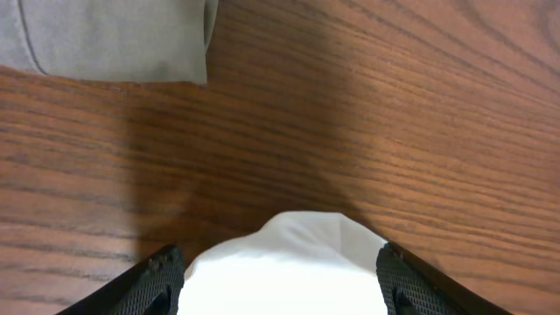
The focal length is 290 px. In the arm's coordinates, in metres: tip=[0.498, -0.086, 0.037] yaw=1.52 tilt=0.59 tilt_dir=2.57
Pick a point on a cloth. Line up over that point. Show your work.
Cloth: pixel (294, 269)
Spot straight below the gripper: (252, 233)
Offset right in the image ≈ 0.020 m
Offset up in the image ≈ -0.018 m
Image right, in the arm's axes = (cos(yaw), sin(yaw)) = (cos(1.52), sin(1.52)) = (0.051, 0.999)
Image up, in the arm's axes = (-sin(yaw), cos(yaw)) = (-0.999, 0.051)
Move = offset right × image right + offset up × image up = 0.020 × (0.051, 0.999) + (-0.018) × (-0.999, 0.051) = (0.019, 0.019) m
New position = tip + move = (0.498, -0.086) + (0.019, 0.019) = (0.517, -0.067) m
Distance to move = √(0.019² + 0.019²) = 0.027 m
Lined up before moving (within 0.02 m)? 0.027 ≥ 0.02, so no
